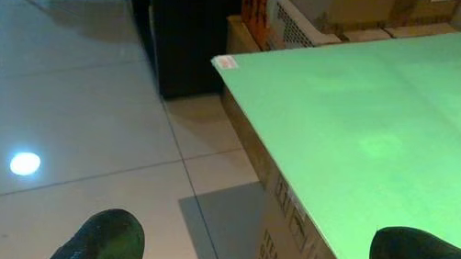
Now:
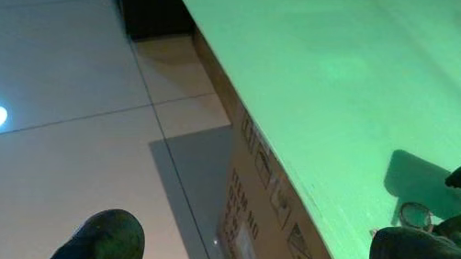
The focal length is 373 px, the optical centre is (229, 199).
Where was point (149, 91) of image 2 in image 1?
[179, 147]
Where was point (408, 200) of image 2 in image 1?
out of view
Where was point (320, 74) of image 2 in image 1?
[357, 152]
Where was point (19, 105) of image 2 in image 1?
[58, 160]
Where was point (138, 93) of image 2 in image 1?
[169, 149]
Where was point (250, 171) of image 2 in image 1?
[284, 234]
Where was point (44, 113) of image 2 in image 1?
[81, 168]
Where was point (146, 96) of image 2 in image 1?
[176, 152]
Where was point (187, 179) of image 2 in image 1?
[215, 233]
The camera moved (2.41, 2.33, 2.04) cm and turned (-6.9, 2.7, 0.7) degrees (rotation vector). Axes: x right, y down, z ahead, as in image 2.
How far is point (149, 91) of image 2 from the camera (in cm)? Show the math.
Match in image 1: (179, 147)
Lens distortion: small
Corrected for the turn = (179, 147) rotated by (6.9, -2.7, -0.7) degrees = (159, 100)
Disparity in x = 159 − 149 = 10 px
Pixels from centre = 159 − 229 = -70 px
Depth = (focal length × move right − pixels from centre × move ahead) / disparity = (373 × 2.41 − (-70) × 2.04) / 10 = (898.93 − (-142.8)) / 10 = 1041.73 / 10 = 104.2 cm
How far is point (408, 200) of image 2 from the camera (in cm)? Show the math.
Match in image 1: out of view, so can't triangulate
Depth ≈ 27.3 cm
